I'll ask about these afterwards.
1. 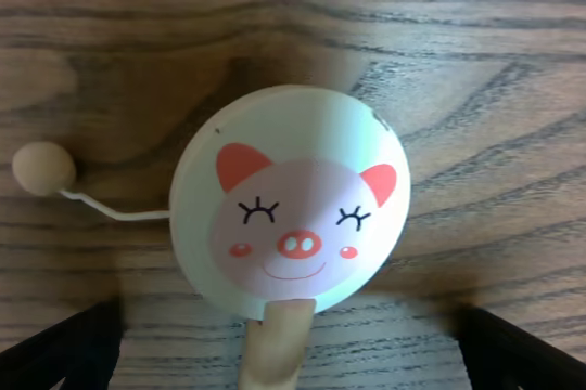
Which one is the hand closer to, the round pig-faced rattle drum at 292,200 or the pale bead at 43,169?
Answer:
The round pig-faced rattle drum.
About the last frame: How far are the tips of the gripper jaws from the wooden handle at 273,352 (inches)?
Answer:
0.6 inches.
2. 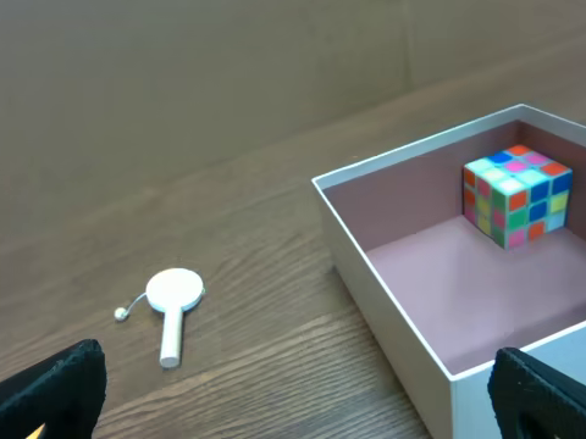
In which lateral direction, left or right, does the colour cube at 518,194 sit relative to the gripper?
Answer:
Right.
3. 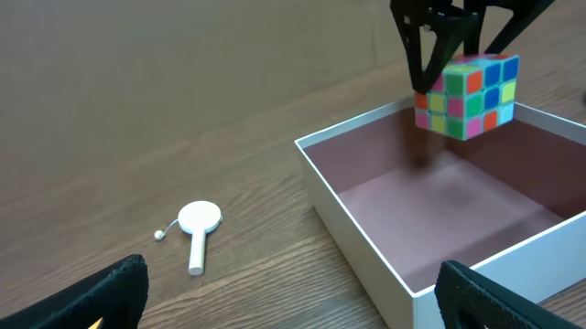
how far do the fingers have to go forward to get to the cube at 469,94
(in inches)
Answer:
6.4 inches.
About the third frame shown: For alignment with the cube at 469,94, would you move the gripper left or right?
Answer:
Right.
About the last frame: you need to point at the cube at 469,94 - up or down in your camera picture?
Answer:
Up.
